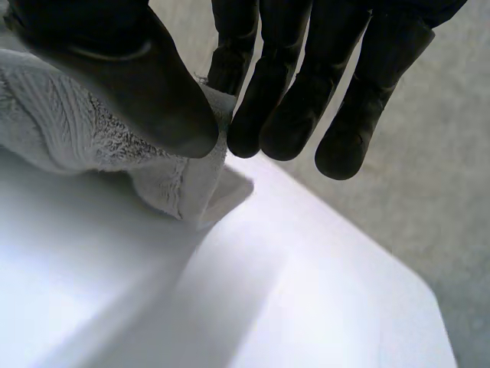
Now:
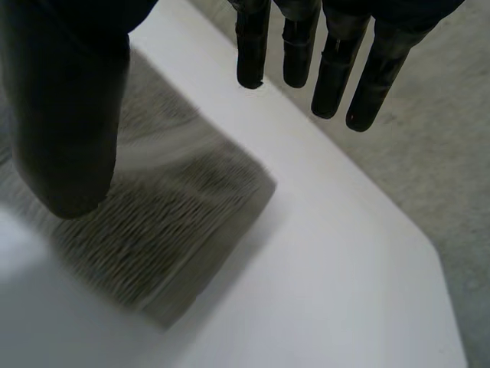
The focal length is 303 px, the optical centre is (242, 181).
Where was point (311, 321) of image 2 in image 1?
out of view
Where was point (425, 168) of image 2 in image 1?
[408, 212]
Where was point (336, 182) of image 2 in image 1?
[320, 243]
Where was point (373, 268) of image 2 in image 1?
[363, 339]
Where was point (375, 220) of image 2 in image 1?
[364, 277]
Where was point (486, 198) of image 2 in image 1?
[472, 237]
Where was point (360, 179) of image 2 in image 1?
[346, 231]
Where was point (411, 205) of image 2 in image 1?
[401, 248]
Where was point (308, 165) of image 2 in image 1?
[290, 233]
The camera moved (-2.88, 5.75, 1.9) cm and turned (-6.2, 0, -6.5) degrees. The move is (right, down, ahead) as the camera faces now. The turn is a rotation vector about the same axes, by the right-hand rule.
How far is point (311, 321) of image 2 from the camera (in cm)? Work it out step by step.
Same point in image 1: out of view, so can't triangulate
Estimated depth ≈ 22.0 cm
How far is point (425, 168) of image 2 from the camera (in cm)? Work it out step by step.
Same point in image 1: (408, 212)
Lens distortion: small
With the camera's turn undone = (408, 212) rotated by (6.2, 0, 6.5) degrees = (404, 198)
Parallax in y = 198 - 168 = 30 px
Pixels from centre = 198 - 181 = 17 px
Depth = (focal length · move down - pixels from centre · move ahead) / parallax = (303 · 5.75 - 17 · 1.9) / 30 = (1742.25 - 32.3) / 30 = 1709.95 / 30 = 57.0 cm
